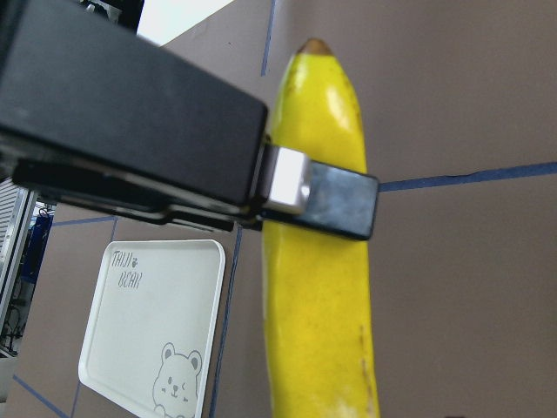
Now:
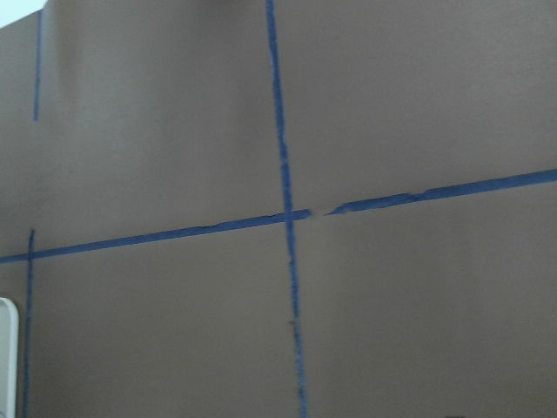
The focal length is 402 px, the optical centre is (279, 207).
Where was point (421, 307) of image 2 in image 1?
out of view
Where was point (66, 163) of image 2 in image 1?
hidden
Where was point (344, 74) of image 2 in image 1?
out of view
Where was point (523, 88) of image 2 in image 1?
out of view
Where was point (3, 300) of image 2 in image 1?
[215, 243]
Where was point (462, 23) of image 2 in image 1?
out of view
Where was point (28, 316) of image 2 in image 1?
[234, 261]
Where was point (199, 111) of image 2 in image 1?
[458, 43]
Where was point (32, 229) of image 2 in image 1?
hidden
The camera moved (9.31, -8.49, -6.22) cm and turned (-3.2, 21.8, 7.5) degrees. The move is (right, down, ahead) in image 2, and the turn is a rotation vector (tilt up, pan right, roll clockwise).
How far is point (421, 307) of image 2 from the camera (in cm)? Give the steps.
Same point in image 1: out of view, so can't triangulate
Estimated depth ≈ 36.6 cm
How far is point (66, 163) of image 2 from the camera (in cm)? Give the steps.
Same point in image 1: hidden, so can't triangulate
Estimated depth ≈ 57.6 cm
